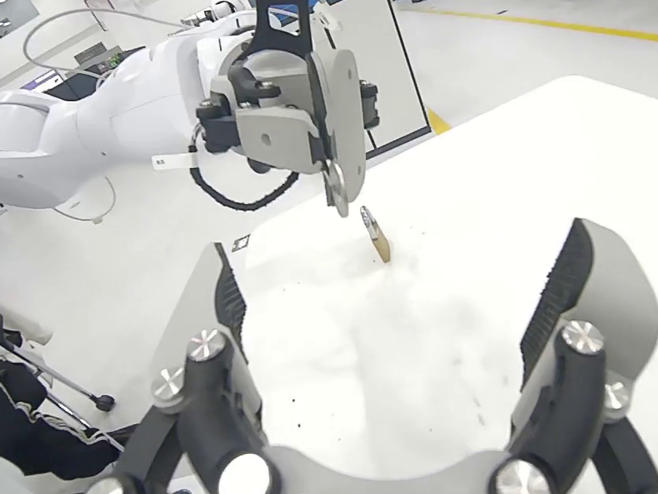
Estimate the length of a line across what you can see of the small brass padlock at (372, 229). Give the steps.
Physical size ~ 7.0 cm
Edges: (360, 208), (390, 259)
Size in the image = sqrt((390 - 360)**2 + (259 - 208)**2) = 59 px
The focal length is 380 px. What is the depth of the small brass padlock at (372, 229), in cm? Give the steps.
Distance from the camera = focal length * physical size / size in the image = 380 * 7.0 / 59 = 45.1 cm
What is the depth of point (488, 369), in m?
0.287
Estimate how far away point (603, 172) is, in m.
0.399
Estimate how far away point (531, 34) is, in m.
3.107
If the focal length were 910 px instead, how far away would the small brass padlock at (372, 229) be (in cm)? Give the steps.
Distance from the camera = focal length * physical size / size in the image = 910 * 7.0 / 59 = 108.0 cm
